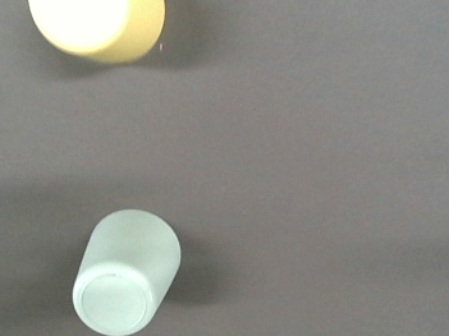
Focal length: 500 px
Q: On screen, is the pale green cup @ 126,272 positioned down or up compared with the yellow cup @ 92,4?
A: Down
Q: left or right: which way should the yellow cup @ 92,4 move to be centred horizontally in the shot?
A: Right
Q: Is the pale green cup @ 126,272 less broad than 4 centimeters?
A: No
